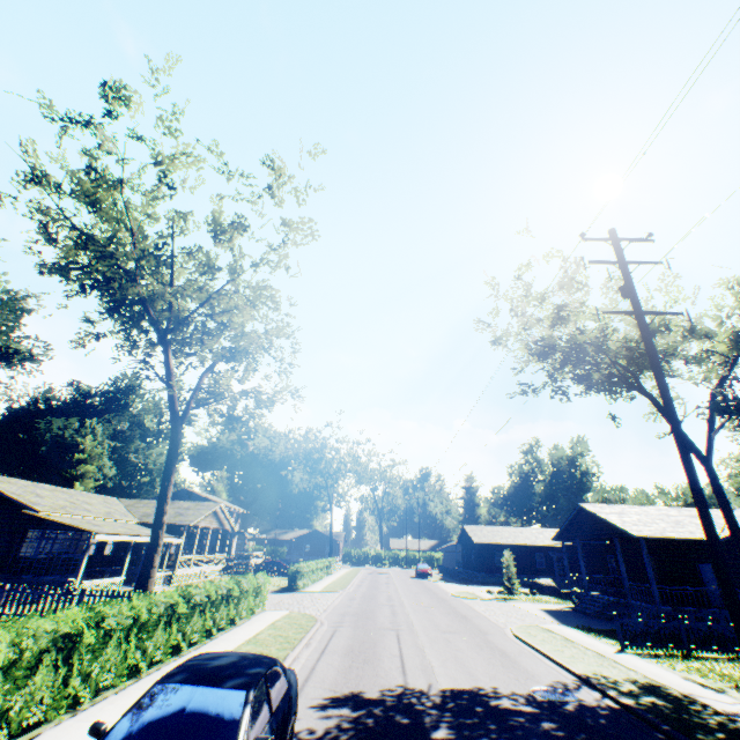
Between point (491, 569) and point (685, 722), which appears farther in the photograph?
point (491, 569)

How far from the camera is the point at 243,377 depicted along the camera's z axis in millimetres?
24234

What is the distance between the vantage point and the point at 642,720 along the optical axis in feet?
27.7

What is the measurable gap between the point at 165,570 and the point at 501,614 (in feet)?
82.8

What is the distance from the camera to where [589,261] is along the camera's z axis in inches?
411

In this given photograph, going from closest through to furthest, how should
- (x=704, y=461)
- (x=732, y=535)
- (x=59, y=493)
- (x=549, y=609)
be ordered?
(x=732, y=535) < (x=704, y=461) < (x=549, y=609) < (x=59, y=493)

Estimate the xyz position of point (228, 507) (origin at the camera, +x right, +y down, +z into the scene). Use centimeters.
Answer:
(-2091, 2023, 5462)

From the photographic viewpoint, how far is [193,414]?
73.3 meters

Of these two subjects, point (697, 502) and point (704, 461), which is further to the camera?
point (704, 461)

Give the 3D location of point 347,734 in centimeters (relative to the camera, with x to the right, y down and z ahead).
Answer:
(-44, 710, 720)

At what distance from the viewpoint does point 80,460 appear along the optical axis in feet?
163

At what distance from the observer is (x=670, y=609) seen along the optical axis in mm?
19234

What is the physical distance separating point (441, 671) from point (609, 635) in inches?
462

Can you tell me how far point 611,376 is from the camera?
63.0ft

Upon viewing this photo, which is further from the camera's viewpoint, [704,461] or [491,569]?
[491,569]

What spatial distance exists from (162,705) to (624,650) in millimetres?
17562

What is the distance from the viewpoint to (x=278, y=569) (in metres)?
40.2

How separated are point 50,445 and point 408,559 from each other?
63943mm

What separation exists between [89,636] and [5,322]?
46173 millimetres

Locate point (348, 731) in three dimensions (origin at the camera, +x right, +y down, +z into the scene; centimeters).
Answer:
(-42, 717, 734)

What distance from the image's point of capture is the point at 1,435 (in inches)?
2106

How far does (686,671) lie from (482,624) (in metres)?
8.45

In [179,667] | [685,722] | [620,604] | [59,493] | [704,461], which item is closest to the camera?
[179,667]
